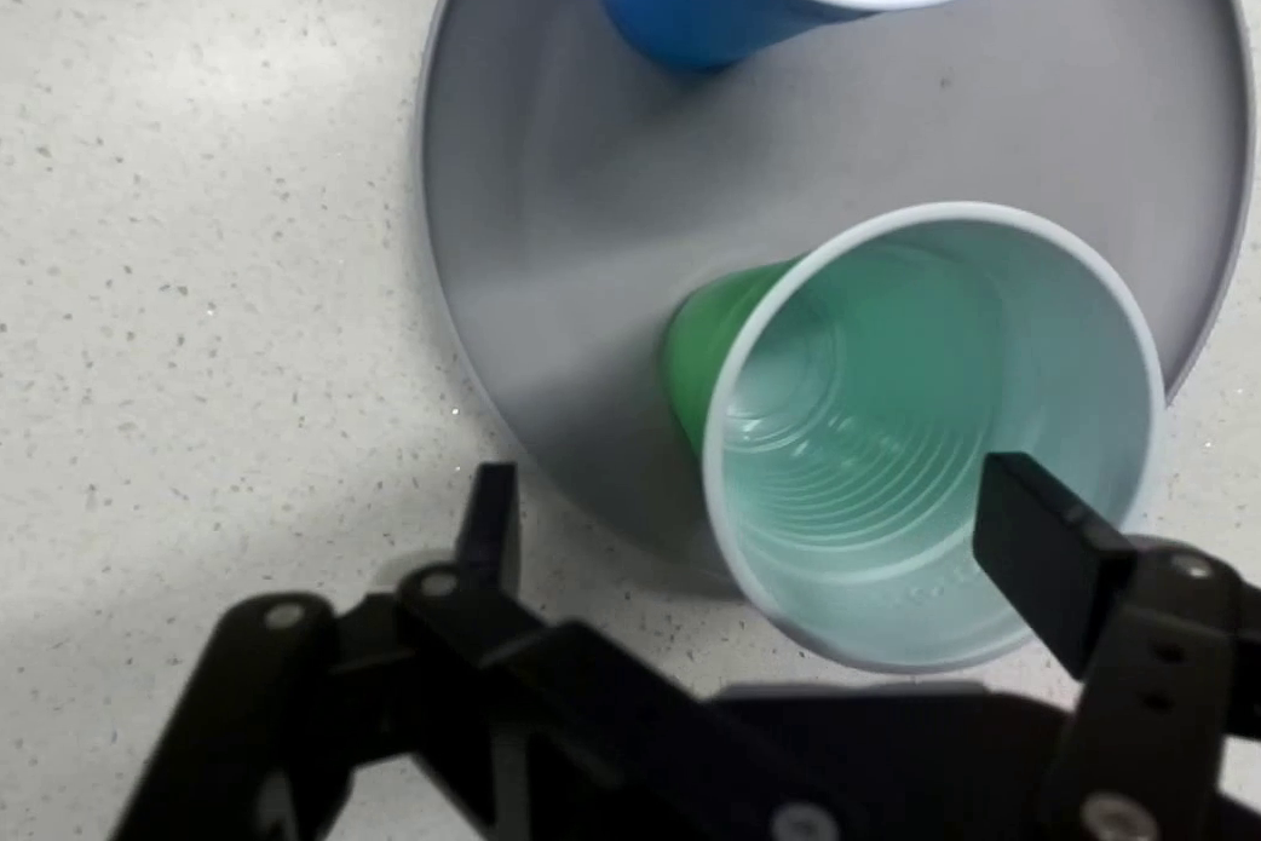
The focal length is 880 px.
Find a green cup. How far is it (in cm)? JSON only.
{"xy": [896, 355], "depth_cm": 25.3}
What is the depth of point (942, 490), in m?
0.221
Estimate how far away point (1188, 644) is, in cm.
9.2
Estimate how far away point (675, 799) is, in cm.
7.2
